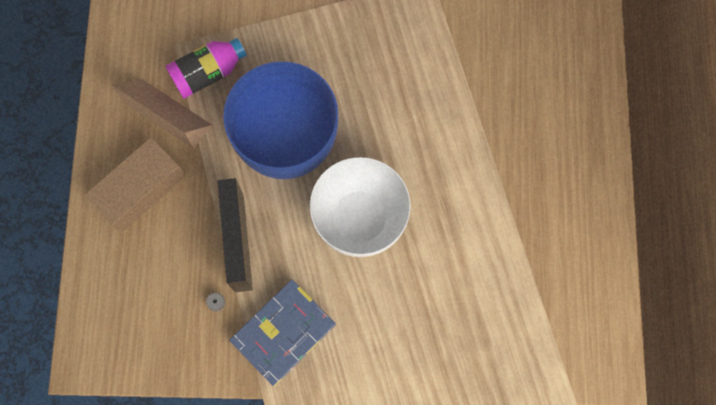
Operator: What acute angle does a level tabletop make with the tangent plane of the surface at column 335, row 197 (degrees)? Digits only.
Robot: 40
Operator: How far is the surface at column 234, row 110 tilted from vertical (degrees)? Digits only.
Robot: 6
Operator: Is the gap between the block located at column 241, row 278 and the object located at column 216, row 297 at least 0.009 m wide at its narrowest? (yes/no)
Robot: Yes
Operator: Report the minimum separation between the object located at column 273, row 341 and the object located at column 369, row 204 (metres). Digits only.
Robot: 0.068
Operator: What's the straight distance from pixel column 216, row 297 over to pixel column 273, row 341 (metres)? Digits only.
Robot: 0.102
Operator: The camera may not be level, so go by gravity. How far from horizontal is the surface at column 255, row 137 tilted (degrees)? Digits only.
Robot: 0
